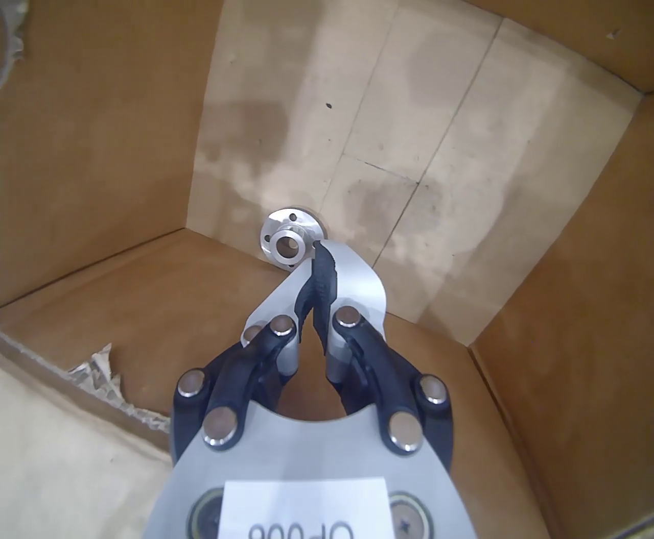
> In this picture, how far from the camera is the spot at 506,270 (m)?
0.193
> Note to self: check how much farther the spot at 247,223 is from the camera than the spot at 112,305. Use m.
0.085
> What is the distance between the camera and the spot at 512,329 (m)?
0.184
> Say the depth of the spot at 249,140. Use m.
0.190
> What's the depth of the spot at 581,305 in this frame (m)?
0.139
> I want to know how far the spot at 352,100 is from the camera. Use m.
0.169
